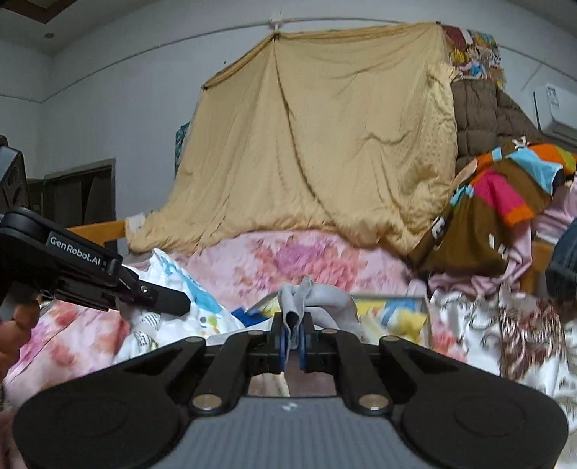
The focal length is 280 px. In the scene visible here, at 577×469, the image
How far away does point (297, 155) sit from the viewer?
1089 mm

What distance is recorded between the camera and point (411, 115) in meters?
0.944

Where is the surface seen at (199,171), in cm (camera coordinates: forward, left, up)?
(121.4, 39.7, 28.4)

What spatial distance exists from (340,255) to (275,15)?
1367 millimetres

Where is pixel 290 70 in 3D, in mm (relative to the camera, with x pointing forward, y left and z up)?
(1202, -9, 787)

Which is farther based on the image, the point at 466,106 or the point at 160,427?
the point at 466,106

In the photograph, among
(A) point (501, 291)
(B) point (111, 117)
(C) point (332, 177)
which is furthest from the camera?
(B) point (111, 117)

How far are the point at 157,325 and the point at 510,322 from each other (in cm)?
45.8

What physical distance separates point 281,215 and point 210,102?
2.710ft

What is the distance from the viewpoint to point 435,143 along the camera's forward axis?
75.9 centimetres

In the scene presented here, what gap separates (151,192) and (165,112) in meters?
0.469

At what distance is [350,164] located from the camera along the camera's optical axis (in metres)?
1.059

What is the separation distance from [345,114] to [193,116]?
751mm

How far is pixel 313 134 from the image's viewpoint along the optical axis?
110.4 centimetres

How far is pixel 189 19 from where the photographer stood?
1.307m

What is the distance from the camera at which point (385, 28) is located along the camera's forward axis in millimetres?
1131

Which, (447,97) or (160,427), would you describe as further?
(447,97)

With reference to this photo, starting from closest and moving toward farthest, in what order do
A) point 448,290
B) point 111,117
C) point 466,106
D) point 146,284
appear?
point 146,284, point 448,290, point 466,106, point 111,117

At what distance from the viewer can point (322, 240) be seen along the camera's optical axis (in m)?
0.848

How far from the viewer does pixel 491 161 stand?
618mm

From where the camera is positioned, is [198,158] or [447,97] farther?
[198,158]

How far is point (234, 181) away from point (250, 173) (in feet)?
0.228

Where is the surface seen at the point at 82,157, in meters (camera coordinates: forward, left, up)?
(1.542, 1.427, 0.559)
